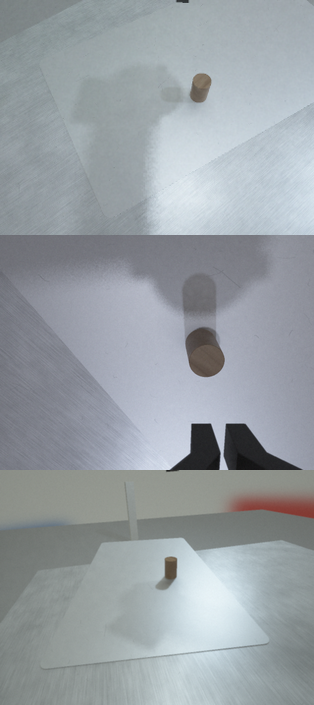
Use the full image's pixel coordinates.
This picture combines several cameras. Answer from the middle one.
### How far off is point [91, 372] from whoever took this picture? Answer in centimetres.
38.9

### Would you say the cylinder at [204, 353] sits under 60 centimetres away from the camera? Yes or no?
yes

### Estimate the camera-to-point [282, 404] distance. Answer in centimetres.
40.1

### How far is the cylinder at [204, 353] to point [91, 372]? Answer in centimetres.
14.2

